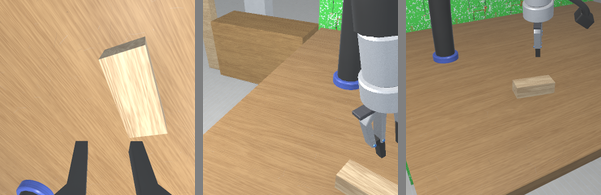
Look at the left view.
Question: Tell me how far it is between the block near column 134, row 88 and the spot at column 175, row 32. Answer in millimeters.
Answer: The distance is about 69 mm.

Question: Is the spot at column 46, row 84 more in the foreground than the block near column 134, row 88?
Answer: no

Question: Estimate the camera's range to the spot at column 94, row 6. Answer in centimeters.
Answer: The spot at column 94, row 6 sits about 17.9 cm away.

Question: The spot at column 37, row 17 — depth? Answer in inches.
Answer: I'd say 7.8 in.

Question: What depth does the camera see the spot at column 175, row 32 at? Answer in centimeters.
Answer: 17.5 cm, roughly.

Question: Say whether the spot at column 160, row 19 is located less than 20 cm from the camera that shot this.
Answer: yes

